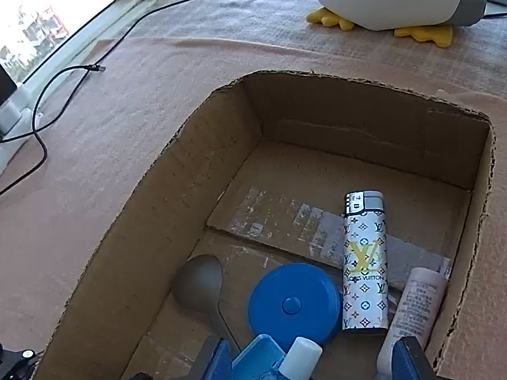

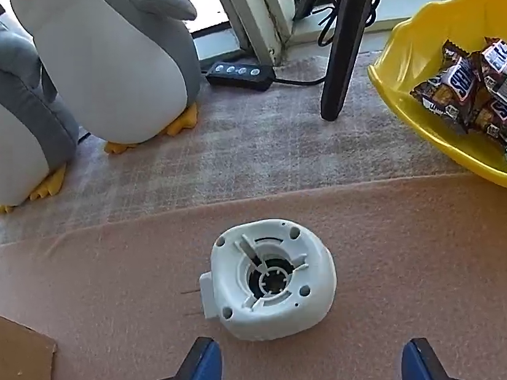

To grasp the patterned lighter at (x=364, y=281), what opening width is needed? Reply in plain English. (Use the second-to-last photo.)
The patterned lighter at (x=364, y=281) is approximately 2.2 cm in width.
